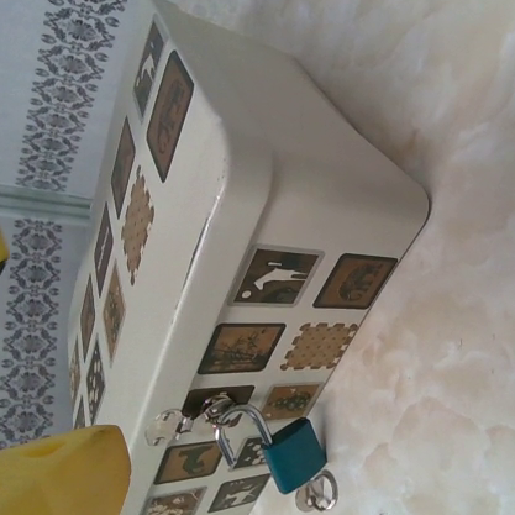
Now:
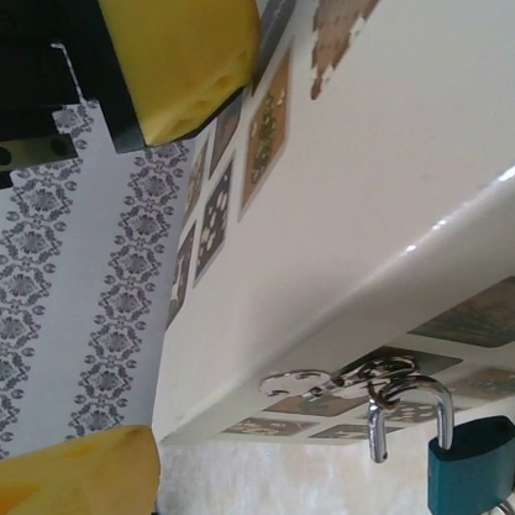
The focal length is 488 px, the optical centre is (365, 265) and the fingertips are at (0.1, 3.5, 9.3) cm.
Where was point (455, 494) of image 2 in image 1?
[285, 469]
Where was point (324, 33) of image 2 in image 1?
[129, 255]
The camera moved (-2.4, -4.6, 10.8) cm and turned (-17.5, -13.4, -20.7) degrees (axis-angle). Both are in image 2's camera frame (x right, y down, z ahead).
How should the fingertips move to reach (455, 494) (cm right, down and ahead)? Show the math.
Match in image 1: (285, 469)
Lens distortion: small
Without the rotation = (285, 469) rotated by (17.5, 13.4, 20.7) degrees = (364, 292)
Parallax in y = 292 − 494 = -202 px
Pixels from centre = 292 − 265 = 27 px
Depth = (focal length × move down − pixels from centre × move ahead) ÷ parallax = (488 × (-4.6) − 27 × 10.8) ÷ (-202) = (-2244.8 − 291.6) ÷ (-202) = -2536.4 ÷ (-202) = 12.6 cm
Right of the camera = (x − centre x) × depth ÷ focal length = (455 − 365) × 12.6 ÷ 488 = 2.3 cm
Down from the camera = (y − centre y) × depth ÷ focal length = (494 − 265) × 12.6 ÷ 488 = 5.9 cm
From the fingertips = (right, down, depth) − fingertips = (2.3, 5.9, 12.6) − (0.1, 3.5, 9.3) = (2.2, 2.4, 3.3) cm
Between the fingers? no
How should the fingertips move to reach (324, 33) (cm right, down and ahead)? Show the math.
Match in image 1: (129, 255)
Lens distortion: small
Without the rotation = (129, 255) rotated by (17.5, 13.4, 20.7) degrees = (289, 45)
Parallax in x = 289 − 324 = -35 px
Pixels from centre = 289 − 365 = -76 px
Depth = (focal length × move right − pixels from centre × move ahead) ÷ parallax = (488 × (-2.4) − (-76) × 10.8) ÷ (-35) = (-1171.2 − (-820.8)) ÷ (-35) = -350.4 ÷ (-35) = 10.0 cm
Right of the camera = (x − centre x) × depth ÷ focal length = (324 − 365) × 10.0 ÷ 488 = -0.8 cm
Down from the camera = (y − centre y) × depth ÷ focal length = (33 − 265) × 10.0 ÷ 488 = -4.8 cm
From the fingertips = (right, down, depth) − fingertips = (-0.8, -4.8, 10.0) − (0.1, 3.5, 9.3) = (-0.9, -8.3, 0.7) cm
Between the fingers? no
